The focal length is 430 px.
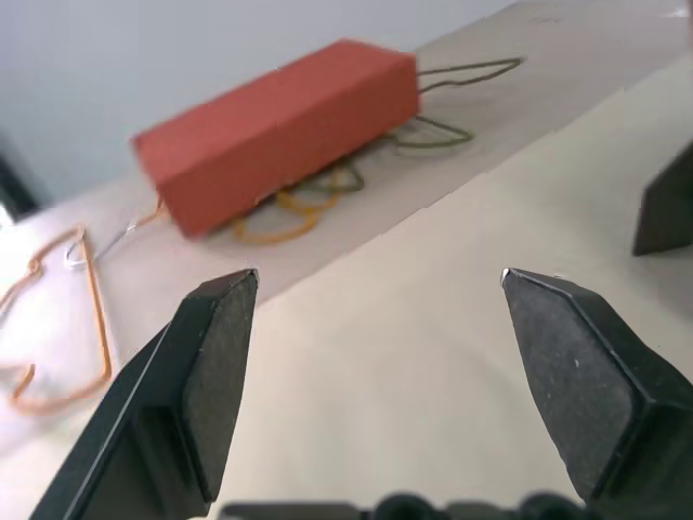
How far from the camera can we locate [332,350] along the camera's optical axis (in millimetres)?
195

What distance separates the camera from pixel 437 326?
192mm

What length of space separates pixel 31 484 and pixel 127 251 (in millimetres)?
185

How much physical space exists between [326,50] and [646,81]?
0.879 ft

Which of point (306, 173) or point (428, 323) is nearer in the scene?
point (428, 323)

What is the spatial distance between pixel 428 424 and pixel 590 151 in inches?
8.74

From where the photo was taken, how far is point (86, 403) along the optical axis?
0.678ft

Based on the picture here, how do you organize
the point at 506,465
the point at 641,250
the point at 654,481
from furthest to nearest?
the point at 641,250, the point at 506,465, the point at 654,481

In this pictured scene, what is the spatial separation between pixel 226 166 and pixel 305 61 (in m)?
0.151

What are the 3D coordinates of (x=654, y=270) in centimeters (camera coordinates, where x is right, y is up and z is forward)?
(13.5, -0.3, 18.5)

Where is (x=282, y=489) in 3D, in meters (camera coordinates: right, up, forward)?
(-0.022, -0.079, 0.149)

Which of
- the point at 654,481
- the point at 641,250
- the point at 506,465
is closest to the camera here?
the point at 654,481

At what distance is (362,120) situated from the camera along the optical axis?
0.325 metres

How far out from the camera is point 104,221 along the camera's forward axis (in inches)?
15.16

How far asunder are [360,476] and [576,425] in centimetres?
9.2

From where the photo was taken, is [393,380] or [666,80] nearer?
[393,380]

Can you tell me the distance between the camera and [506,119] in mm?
347

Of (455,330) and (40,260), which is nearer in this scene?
(455,330)

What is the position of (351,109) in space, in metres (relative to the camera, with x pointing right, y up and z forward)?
(0.004, 0.113, 0.317)

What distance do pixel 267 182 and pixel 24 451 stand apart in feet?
0.668

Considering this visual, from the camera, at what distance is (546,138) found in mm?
305

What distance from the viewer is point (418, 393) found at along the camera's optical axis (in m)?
0.167

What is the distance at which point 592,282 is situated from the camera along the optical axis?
7.42 inches
